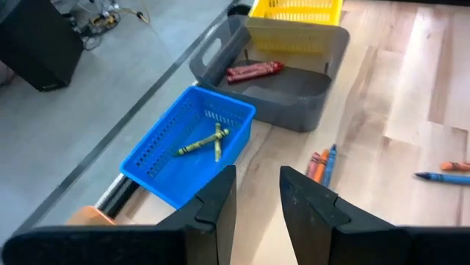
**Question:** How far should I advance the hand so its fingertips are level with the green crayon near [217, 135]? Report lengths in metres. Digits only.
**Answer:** 0.220

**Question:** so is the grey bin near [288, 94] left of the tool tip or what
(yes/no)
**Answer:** No

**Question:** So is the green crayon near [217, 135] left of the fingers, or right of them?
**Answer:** left

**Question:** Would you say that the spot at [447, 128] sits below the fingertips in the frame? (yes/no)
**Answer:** No

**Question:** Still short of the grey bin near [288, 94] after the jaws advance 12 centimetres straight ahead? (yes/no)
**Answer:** Yes

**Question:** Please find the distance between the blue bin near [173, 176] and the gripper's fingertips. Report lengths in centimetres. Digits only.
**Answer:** 24.5

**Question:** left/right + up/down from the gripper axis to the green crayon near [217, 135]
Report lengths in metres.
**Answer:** 0.038 to the left and 0.061 down

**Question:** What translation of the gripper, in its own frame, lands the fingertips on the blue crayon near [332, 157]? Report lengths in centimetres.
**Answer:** 10.9 to the right, 7.3 down and 17.6 forward

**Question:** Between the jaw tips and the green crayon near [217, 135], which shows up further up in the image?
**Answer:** The green crayon near [217, 135]

